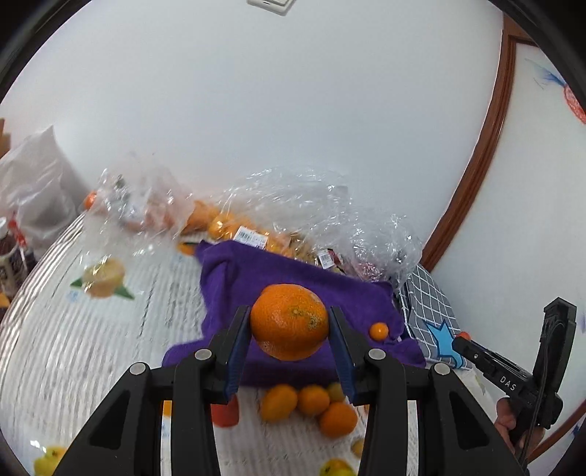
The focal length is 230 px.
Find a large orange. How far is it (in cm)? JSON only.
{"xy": [289, 328], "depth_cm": 10.1}
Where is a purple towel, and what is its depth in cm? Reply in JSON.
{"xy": [237, 271], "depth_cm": 33.3}
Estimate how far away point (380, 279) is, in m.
0.482
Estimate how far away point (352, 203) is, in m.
0.500
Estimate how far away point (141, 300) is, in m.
0.216
